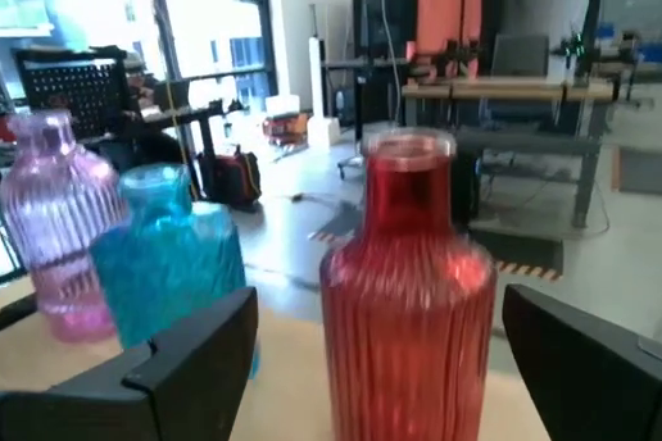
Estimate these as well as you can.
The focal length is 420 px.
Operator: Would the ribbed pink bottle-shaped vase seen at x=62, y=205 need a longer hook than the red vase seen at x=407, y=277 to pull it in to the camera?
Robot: yes
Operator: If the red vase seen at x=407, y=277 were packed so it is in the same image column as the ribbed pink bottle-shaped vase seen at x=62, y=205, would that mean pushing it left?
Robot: yes
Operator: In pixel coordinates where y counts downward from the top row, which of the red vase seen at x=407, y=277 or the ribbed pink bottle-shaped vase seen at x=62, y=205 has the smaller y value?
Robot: the ribbed pink bottle-shaped vase
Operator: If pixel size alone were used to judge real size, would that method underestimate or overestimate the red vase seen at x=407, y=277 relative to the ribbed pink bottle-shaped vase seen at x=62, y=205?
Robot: overestimate
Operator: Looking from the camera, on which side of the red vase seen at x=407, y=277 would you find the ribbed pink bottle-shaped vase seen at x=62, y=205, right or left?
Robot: left
